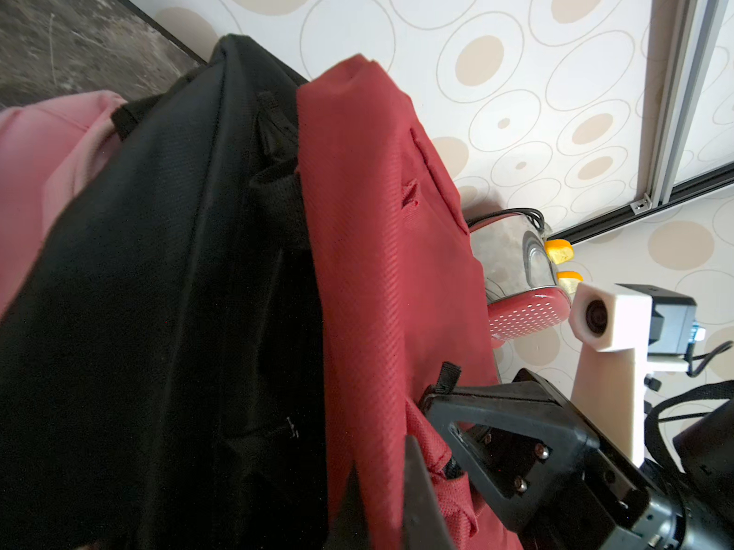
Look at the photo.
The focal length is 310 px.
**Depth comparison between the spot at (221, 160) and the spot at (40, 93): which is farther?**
the spot at (40, 93)

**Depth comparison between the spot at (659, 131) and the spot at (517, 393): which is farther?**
the spot at (659, 131)

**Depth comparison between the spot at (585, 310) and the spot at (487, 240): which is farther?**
the spot at (487, 240)

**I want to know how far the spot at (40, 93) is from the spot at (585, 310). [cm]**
~32.7 centimeters

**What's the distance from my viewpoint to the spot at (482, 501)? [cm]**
~19.2 centimeters

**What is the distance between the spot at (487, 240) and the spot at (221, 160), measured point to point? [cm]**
~49.8 centimeters

